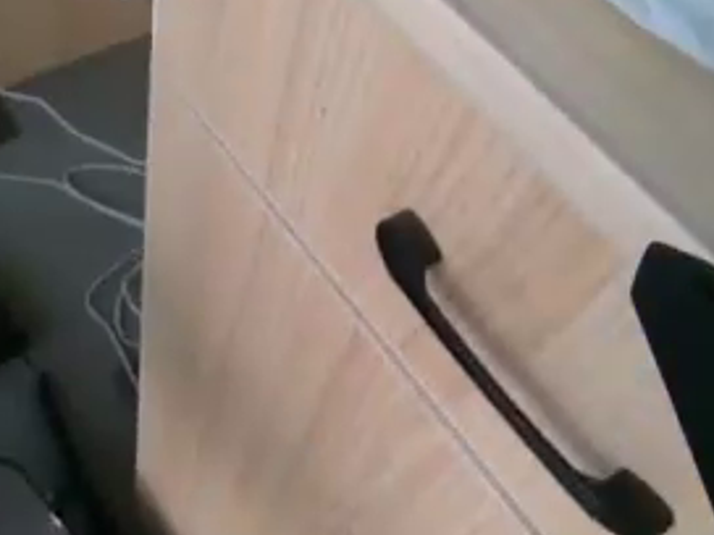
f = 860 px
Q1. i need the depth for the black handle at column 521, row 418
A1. about 30.0 cm

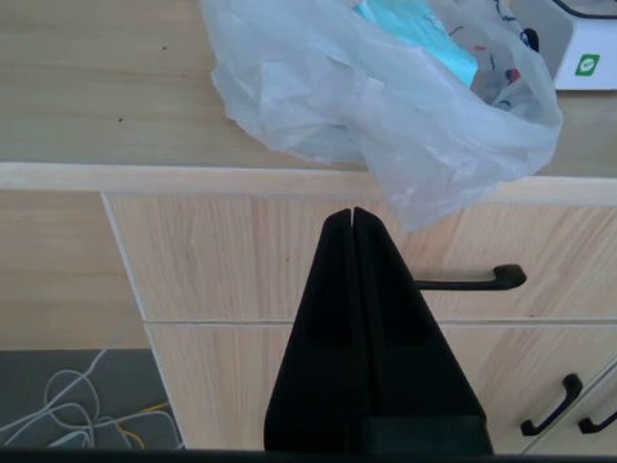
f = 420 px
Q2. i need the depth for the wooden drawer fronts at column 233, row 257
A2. about 31.4 cm

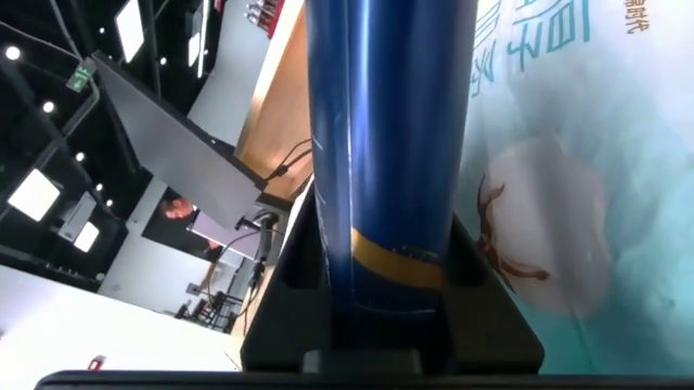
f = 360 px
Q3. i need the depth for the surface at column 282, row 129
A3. about 74.8 cm

